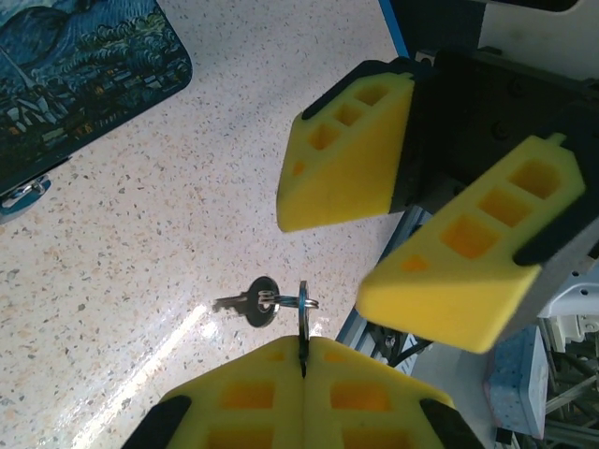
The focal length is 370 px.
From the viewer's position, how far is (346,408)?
0.07 metres

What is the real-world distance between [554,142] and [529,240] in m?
0.03

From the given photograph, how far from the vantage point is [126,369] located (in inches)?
8.37

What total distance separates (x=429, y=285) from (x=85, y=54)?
6.00 inches

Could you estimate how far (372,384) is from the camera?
69 millimetres

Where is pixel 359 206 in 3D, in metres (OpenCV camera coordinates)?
(0.023, -0.007, 0.141)

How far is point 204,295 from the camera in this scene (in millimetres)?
258

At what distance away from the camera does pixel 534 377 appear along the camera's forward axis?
0.67m

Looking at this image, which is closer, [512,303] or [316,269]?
[512,303]

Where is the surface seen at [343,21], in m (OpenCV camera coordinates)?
(0.055, -0.249, 0.444)

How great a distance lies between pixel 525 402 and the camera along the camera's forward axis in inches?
25.02

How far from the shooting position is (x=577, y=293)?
0.34 metres

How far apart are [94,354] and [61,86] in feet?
0.47

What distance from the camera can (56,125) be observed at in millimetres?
133

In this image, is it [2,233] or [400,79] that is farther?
[2,233]

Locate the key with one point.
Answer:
[302,327]

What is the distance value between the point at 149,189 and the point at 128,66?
0.310 ft

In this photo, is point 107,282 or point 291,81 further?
point 291,81
